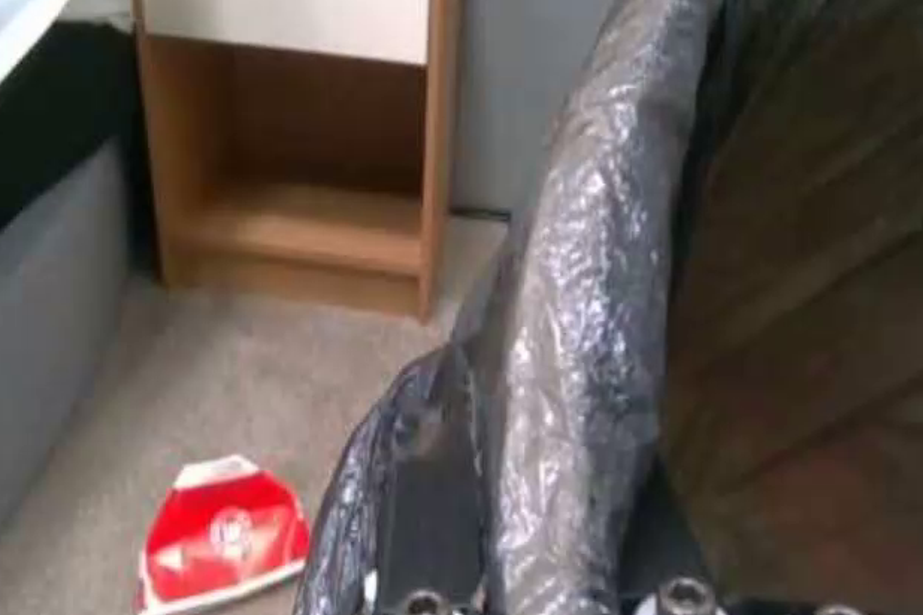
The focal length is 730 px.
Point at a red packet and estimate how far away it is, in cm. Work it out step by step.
Location: (226, 539)
Edge pixels: (141, 555), (298, 504)
Apparent size = √((298 - 141)² + (555 - 504)²) = 165 px
Physical size ≈ 14.6 cm
Distance = focal length × physical size / apparent size = 730 × 14.6 / 165 = 64.6 cm
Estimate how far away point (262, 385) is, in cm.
91.0
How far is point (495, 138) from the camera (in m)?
1.26
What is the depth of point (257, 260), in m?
1.06
